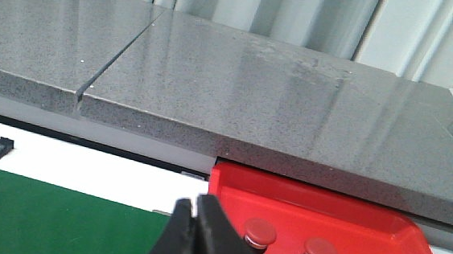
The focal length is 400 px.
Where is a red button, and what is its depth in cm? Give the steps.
Location: (261, 232)
Endpoints: (248, 219), (271, 243)
Apparent span = √((271 - 248)² + (243 - 219)²) = 33 px
Physical span ≈ 3.6 cm
Depth = focal length · physical span / apparent span = 400 · 3.6 / 33 = 43.6 cm
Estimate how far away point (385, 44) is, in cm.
111.6
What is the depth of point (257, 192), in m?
0.621
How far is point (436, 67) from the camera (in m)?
1.116
